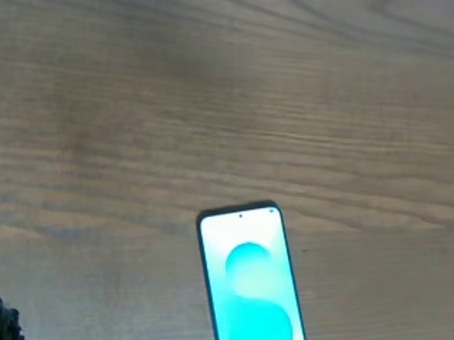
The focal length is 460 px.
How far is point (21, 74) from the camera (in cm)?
36.6
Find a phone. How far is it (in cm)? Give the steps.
Location: (254, 301)
Endpoints: (212, 314), (299, 299)
Span in the image = sqrt((299 - 212)^2 + (314 - 299)^2) = 88 px
Real span: about 7.5 cm
Depth = focal length * real span / span in the image = 460 * 7.5 / 88 = 39.2 cm
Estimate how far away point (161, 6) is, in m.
0.421
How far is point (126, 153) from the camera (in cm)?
37.9
